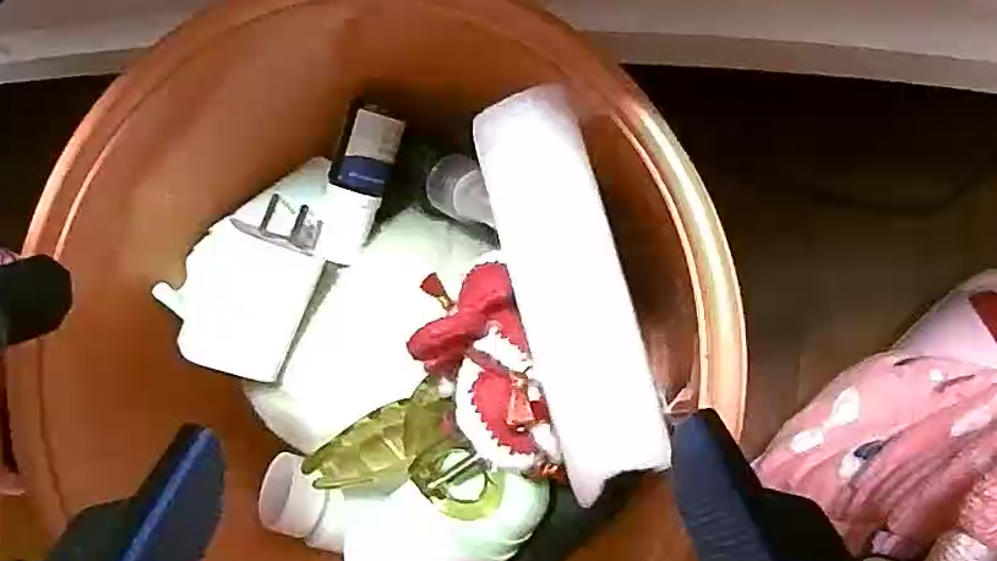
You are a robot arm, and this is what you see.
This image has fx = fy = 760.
- the white tube at pixel (575,306) length: 10.6 centimetres
- the white tube at pixel (575,306) grasp width: 3.0 centimetres
- the slipper at pixel (982,322) vs the white tube at pixel (575,306) closest: the white tube
